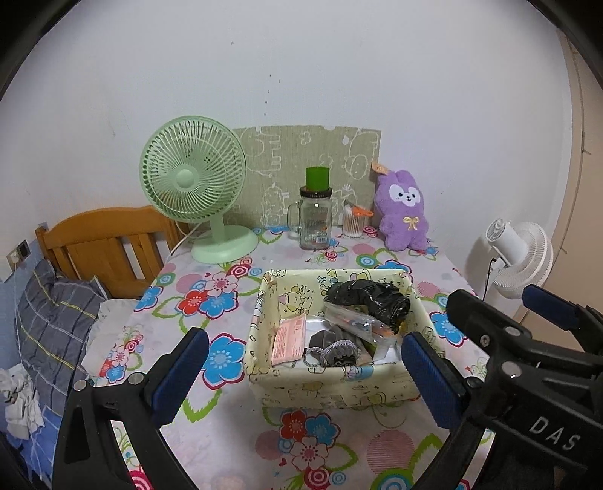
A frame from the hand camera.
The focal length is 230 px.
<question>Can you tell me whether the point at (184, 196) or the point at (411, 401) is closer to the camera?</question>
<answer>point at (411, 401)</answer>
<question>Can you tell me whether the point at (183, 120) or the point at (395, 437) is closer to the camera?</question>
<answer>point at (395, 437)</answer>
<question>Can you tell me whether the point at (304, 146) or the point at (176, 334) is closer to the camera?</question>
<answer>point at (176, 334)</answer>
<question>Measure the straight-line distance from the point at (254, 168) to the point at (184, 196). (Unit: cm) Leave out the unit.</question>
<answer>25.5</answer>
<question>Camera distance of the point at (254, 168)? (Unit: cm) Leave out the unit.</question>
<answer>57.4</answer>
